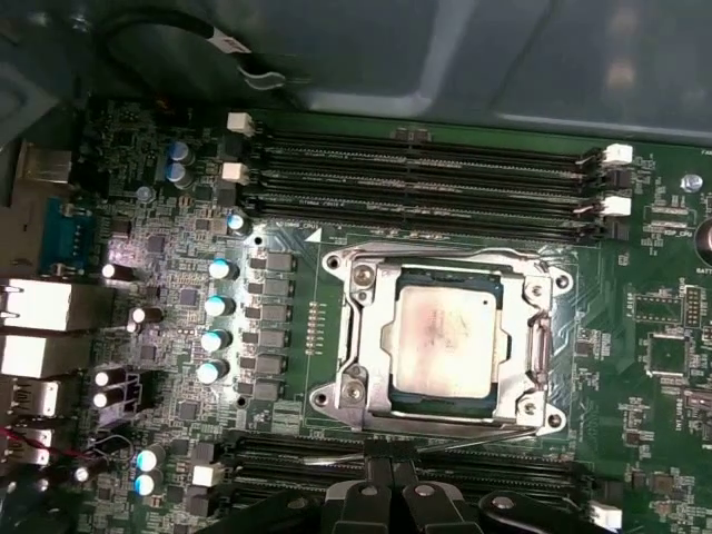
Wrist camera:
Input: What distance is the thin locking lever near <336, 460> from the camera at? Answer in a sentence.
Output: From the lens, the thin locking lever near <336, 460> is about 173 millimetres away.
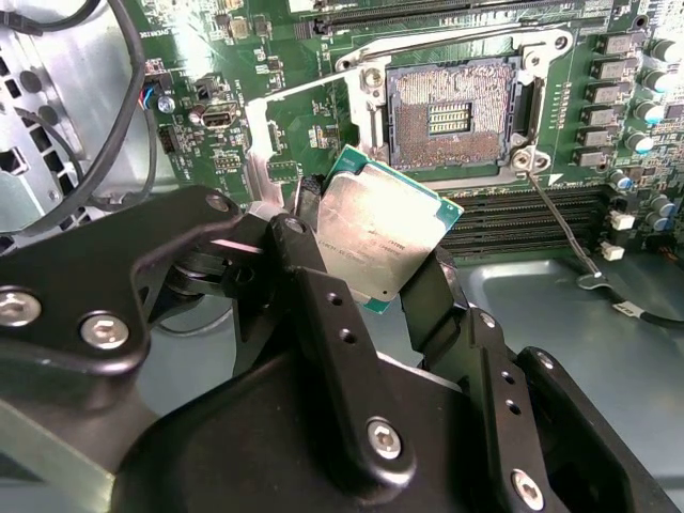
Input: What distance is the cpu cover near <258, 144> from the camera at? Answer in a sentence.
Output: From the lens, the cpu cover near <258, 144> is about 163 millimetres away.
